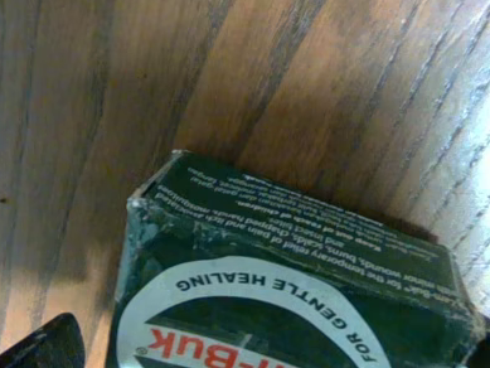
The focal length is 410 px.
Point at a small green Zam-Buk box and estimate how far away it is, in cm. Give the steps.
Location: (296, 315)
Opposite edges: (119, 279), (482, 334)
Size in the image = √((482 − 119)² + (334 − 279)²) = 367 px
True size ≈ 6.7 cm
Distance = focal length × true size ÷ size in the image = 410 × 6.7 ÷ 367 = 7.5 cm
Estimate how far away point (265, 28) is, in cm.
7.9
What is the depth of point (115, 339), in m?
0.086
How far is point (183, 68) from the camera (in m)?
0.085
